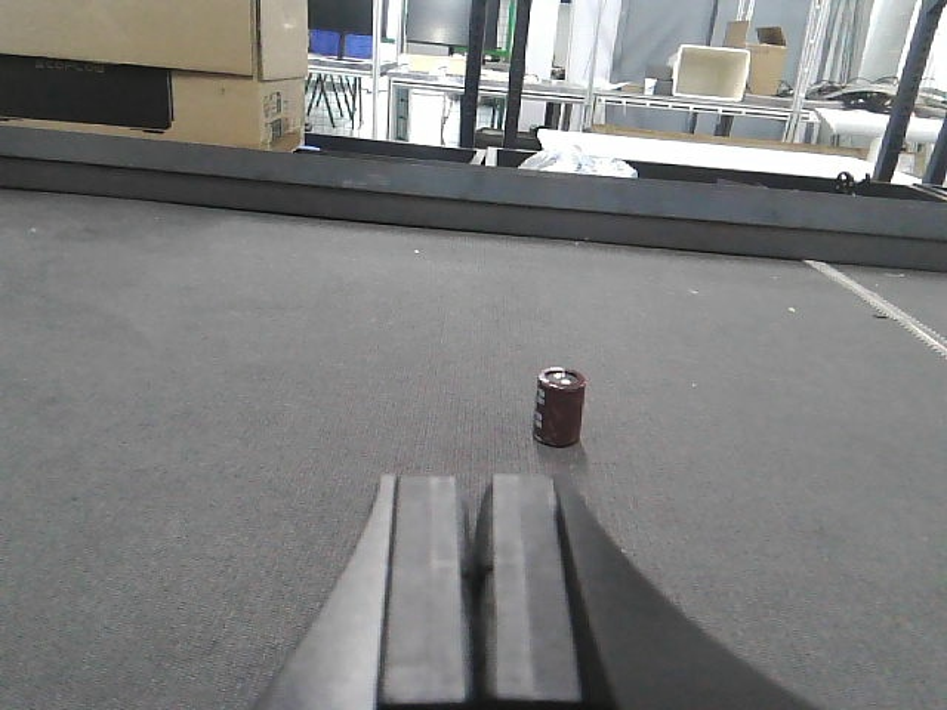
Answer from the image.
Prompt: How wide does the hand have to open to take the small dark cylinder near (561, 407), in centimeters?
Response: approximately 2.9 cm

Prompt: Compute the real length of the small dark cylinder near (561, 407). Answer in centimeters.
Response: approximately 4.8 cm

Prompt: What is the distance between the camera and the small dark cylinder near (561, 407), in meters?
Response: approximately 0.442 m

